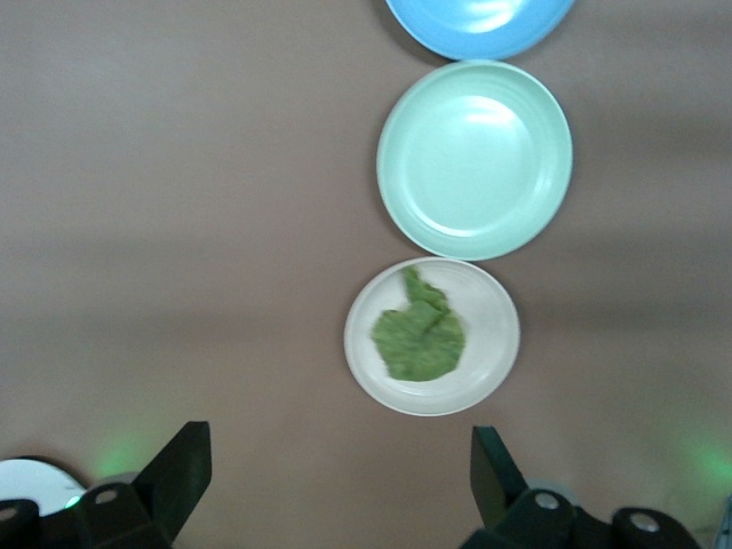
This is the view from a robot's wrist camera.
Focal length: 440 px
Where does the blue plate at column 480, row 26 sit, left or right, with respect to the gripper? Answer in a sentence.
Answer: To center on the blue plate at column 480, row 26, the arm must translate right.
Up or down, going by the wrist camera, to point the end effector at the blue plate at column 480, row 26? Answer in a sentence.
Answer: In the wrist camera frame, the gripper points at the blue plate at column 480, row 26 by going up.
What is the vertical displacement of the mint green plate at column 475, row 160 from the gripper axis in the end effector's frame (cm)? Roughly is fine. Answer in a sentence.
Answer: In the wrist camera image, the vertical offset of the mint green plate at column 475, row 160 from the gripper's pointing line is 16 centimetres up.
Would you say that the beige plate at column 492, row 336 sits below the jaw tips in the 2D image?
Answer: No.
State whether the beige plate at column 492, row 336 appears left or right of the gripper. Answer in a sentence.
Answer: With respect to the fingers, the beige plate at column 492, row 336 is located on the right.
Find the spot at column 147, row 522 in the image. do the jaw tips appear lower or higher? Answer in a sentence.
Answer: The jaw tips are higher in the image.
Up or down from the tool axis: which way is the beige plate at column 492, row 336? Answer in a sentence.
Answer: To aim directly at the beige plate at column 492, row 336, the end effector must shift, in its own frame, down.
